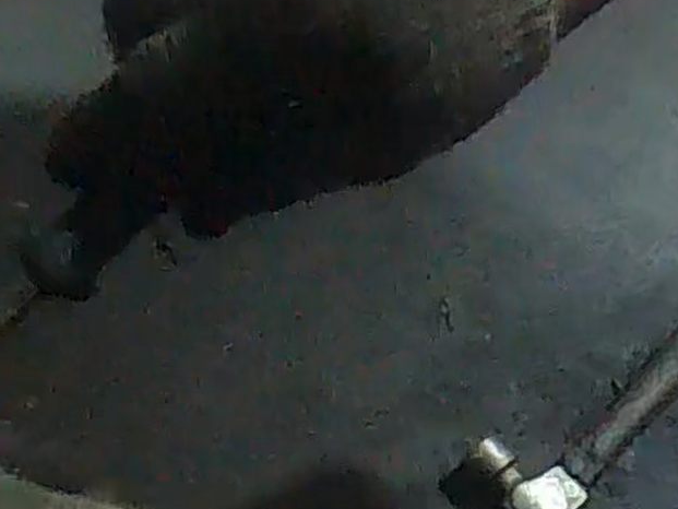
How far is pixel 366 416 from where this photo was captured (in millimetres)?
633

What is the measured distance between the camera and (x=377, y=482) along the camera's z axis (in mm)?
598

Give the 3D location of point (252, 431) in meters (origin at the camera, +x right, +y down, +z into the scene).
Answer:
(-0.065, 0.135, 0.614)

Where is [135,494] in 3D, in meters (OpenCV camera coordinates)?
(-0.142, 0.168, 0.563)

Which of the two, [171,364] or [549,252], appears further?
[549,252]

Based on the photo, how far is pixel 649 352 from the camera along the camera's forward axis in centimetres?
65.2

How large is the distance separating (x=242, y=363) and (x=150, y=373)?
0.072 m

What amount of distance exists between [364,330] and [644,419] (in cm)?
22.6

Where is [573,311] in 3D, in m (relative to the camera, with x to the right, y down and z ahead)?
(0.193, 0.048, 0.676)

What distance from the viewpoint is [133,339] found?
63.5 centimetres

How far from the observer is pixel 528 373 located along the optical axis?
64.8 centimetres

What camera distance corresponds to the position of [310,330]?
0.663 metres

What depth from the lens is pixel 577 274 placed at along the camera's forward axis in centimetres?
69.4

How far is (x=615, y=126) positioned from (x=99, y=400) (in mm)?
520

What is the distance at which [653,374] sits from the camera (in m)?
0.640

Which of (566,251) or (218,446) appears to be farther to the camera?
(566,251)

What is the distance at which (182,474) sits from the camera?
22.80 inches

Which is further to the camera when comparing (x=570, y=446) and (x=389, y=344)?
(x=389, y=344)

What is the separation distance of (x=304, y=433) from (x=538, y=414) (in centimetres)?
18.1

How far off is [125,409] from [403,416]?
21.1 cm

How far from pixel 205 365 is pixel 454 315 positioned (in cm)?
20.5
